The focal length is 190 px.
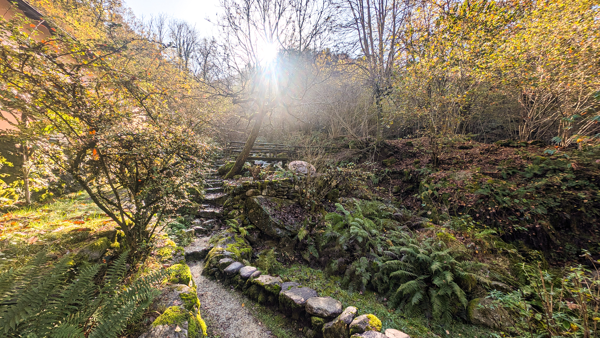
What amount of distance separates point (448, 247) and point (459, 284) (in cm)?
67

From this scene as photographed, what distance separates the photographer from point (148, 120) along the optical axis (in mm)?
3504

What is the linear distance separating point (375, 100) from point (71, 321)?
1153cm

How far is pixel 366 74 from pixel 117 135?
36.9 feet

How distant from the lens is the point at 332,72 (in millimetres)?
10859

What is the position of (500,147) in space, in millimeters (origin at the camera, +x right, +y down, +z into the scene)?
(6266, -679, 6070)

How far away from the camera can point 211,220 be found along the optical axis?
216 inches

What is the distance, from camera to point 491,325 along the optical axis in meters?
2.58

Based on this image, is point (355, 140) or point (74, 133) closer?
point (74, 133)

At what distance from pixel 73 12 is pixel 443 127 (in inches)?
742

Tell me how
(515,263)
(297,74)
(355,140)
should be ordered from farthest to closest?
(297,74) → (355,140) → (515,263)

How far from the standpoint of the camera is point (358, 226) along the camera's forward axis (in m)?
4.25

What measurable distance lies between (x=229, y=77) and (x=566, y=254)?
15.3 meters

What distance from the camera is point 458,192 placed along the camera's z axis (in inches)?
201

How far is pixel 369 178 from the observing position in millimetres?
7715

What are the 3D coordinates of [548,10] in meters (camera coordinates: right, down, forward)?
(5.75, -3.65, 4.48)

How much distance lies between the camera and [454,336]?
8.55 ft

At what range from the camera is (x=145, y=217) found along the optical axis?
3.09 metres

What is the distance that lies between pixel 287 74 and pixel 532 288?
10.3m

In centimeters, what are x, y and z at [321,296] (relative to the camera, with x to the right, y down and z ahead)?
(36, 214, 326)

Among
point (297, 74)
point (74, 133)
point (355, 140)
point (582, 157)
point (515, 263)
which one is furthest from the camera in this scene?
point (297, 74)

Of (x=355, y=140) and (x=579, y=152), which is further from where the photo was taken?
(x=355, y=140)
